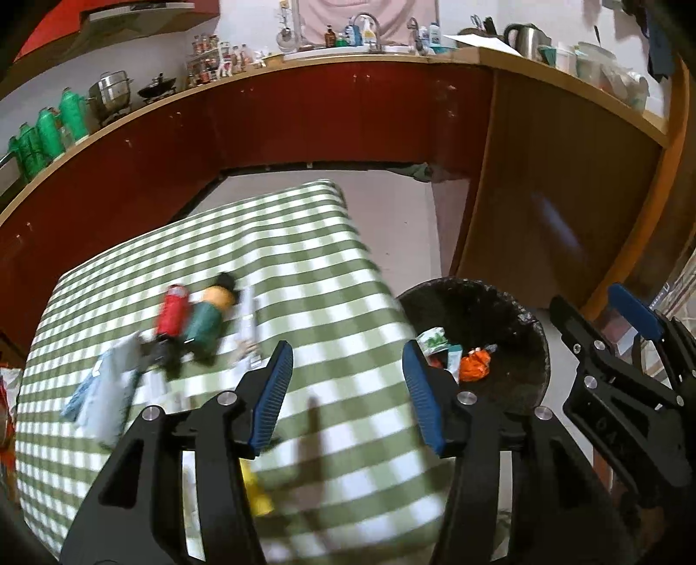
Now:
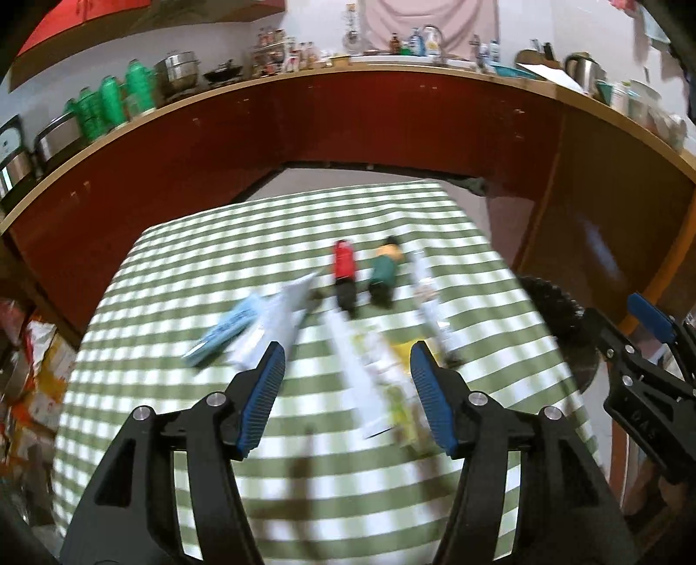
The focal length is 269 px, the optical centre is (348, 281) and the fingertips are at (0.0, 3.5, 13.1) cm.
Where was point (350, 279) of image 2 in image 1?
[171, 334]
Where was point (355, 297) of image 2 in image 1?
[178, 352]
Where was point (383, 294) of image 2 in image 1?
[200, 351]
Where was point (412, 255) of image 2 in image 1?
[247, 292]
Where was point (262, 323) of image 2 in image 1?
[92, 391]
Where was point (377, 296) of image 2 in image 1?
[196, 352]
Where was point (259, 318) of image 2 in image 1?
[91, 385]
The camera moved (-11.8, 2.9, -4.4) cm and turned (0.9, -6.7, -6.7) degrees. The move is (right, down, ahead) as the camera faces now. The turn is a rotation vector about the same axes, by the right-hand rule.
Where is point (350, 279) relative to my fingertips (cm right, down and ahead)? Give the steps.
Same point in image 1: (171, 334)
Lens distortion: too large to triangulate
Depth by eye ≈ 21.6 cm
Right of the camera = (x − centre x) × depth / focal length = (350 − 348) × 21.6 / 269 = 0.2 cm
Down from the camera = (y − centre y) × depth / focal length = (279 − 281) × 21.6 / 269 = -0.2 cm
From the fingertips = (right, down, depth) − fingertips = (0.2, -0.2, 21.6) − (0.0, 3.5, 13.1) = (0.2, -3.7, 8.5) cm
Would closing now pinch that exact spot? no
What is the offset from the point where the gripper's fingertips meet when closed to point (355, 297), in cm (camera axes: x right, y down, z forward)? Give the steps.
Same point in image 1: (178, 352)
Lens distortion: too large to triangulate
Depth by eye ≈ 20.9 cm
Right of the camera = (x − centre x) × depth / focal length = (355 − 348) × 20.9 / 269 = 0.5 cm
Down from the camera = (y − centre y) × depth / focal length = (297 − 281) × 20.9 / 269 = 1.2 cm
From the fingertips = (right, down, depth) − fingertips = (0.5, 1.2, 20.9) − (0.0, 3.5, 13.1) = (0.5, -2.3, 7.8) cm
Would closing now pinch that exact spot? no
